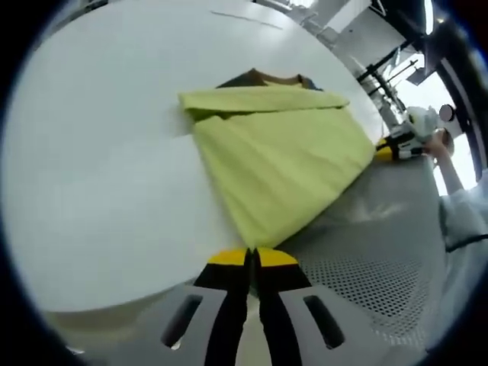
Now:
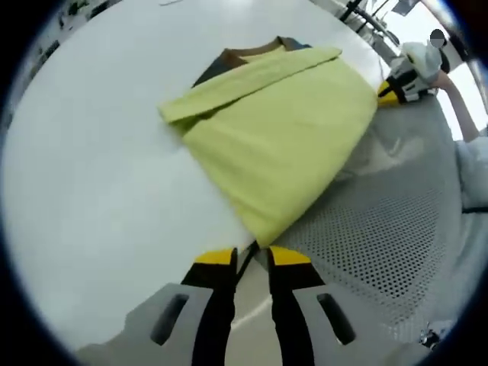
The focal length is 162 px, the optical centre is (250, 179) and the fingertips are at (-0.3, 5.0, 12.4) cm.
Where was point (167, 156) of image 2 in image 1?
[175, 142]
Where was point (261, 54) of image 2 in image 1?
[282, 84]
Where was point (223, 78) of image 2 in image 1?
[244, 90]
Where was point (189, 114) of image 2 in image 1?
[207, 108]
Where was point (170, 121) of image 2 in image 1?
[187, 107]
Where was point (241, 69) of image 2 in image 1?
[261, 88]
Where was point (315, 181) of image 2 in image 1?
[308, 207]
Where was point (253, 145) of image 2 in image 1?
[259, 156]
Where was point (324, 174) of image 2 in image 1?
[317, 202]
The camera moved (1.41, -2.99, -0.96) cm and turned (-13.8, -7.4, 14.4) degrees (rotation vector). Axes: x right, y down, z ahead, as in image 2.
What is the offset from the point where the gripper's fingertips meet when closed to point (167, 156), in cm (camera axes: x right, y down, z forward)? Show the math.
Same point in image 1: (175, 142)
Lens distortion: small
With the camera's turn undone = (175, 142) rotated by (13.8, 7.4, -14.4) degrees = (183, 120)
Shift in y = 120 − 156 = -36 px
Pixels from centre = 120 − 179 = -59 px
Depth = (focal length × move down − pixels from centre × move ahead) / shift = (162 × (-2.99) − (-59) × (-0.96)) / (-36) = (-484.38 − 56.64) / (-36) = -541.02 / (-36) = 15.0 cm
Right of the camera ≈ -8.5 cm
Down from the camera ≈ -2.3 cm
Offset = (right, down, depth) − fingertips = (-8.5, -2.3, 15.0) − (-0.3, 5.0, 12.4) = (-8.2, -7.3, 2.6) cm
Between the fingers? no
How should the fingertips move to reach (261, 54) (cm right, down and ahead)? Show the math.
Same point in image 1: (282, 84)
Lens distortion: too large to triangulate
Depth ≈ 19.2 cm
Right of the camera ≈ 1.7 cm
Down from the camera ≈ -18.9 cm
Offset = (right, down, depth) − fingertips = (1.7, -18.9, 19.2) − (-0.3, 5.0, 12.4) = (2.0, -23.9, 6.8) cm
Between the fingers? no
